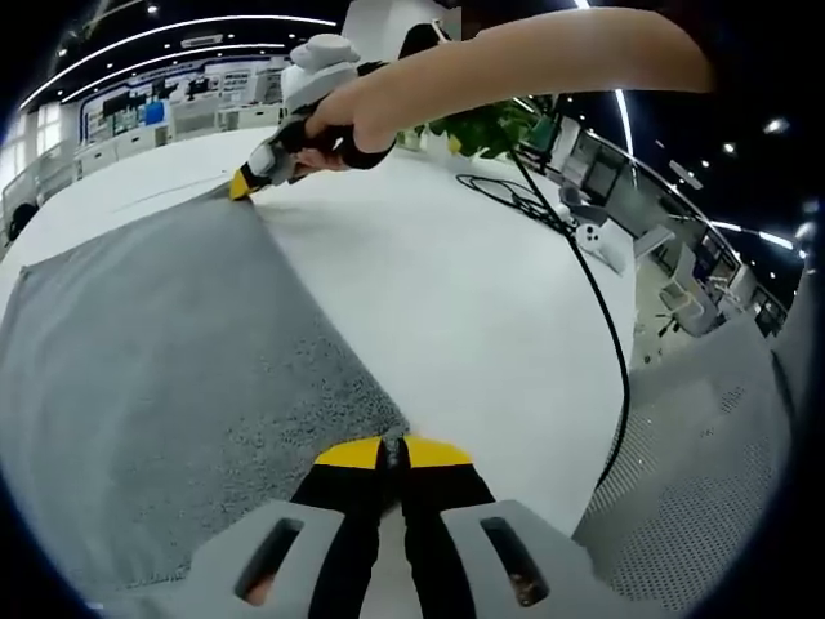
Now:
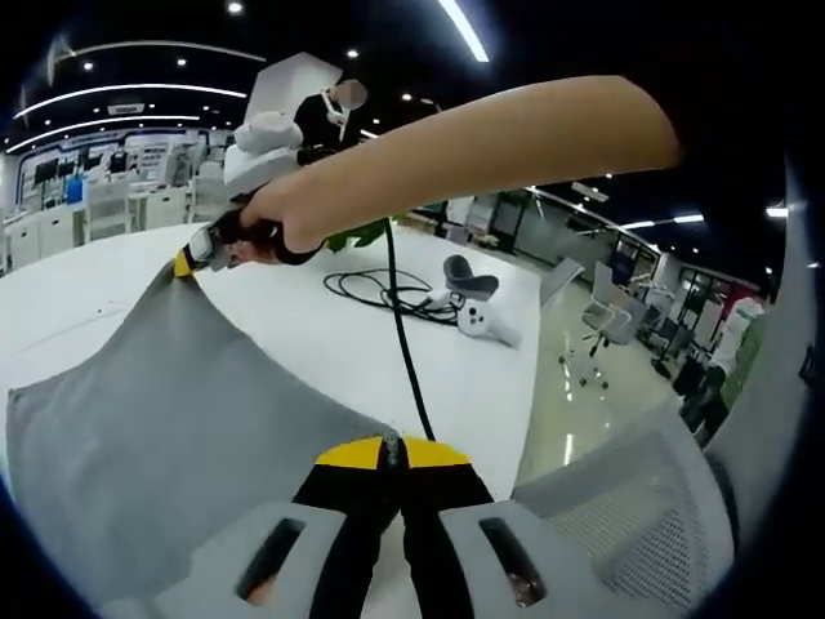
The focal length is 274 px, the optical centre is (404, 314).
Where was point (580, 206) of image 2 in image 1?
[674, 187]
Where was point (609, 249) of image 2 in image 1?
[695, 240]
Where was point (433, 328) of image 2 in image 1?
[555, 236]
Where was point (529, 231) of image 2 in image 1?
[621, 198]
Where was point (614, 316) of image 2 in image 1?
[689, 303]
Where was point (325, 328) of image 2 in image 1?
[470, 206]
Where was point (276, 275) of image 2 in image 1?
[411, 163]
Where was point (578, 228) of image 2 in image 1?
[669, 210]
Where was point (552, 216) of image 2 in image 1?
[645, 189]
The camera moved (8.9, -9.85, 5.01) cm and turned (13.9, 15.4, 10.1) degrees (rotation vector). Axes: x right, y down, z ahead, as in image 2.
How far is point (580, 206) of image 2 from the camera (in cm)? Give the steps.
In image 1: (674, 187)
Lens distortion: too large to triangulate
Depth by eye ≈ 480.4 cm
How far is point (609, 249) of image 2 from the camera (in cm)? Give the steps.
In image 1: (695, 240)
Lens distortion: too large to triangulate
Depth by eye ≈ 472.7 cm
